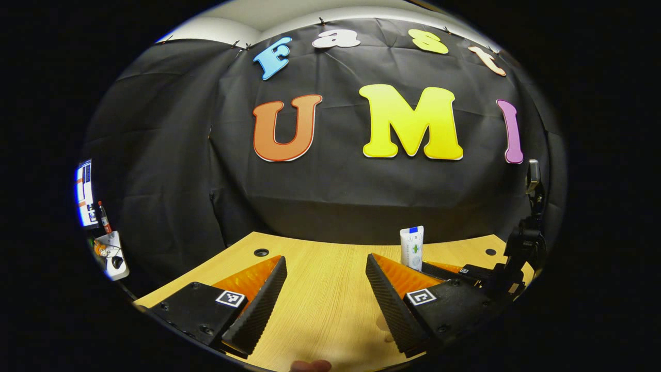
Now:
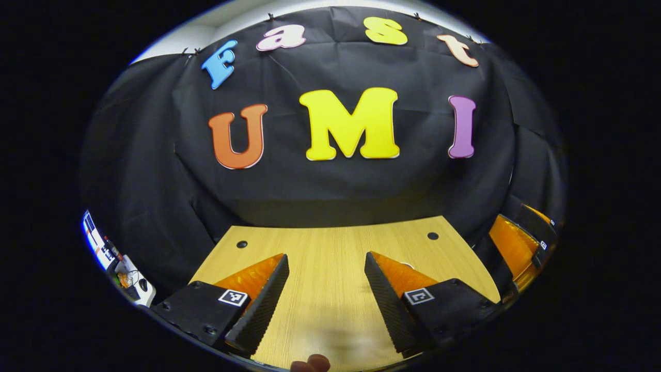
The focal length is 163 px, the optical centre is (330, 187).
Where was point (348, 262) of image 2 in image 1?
hidden
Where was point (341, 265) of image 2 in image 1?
hidden
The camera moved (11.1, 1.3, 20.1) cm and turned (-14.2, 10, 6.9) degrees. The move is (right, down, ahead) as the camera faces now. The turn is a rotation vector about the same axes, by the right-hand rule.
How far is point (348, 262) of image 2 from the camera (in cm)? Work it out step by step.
Match in image 1: hidden, so can't triangulate
Estimated depth ≈ 41.8 cm
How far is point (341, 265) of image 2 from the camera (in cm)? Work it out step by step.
Match in image 1: hidden, so can't triangulate
Estimated depth ≈ 41.0 cm
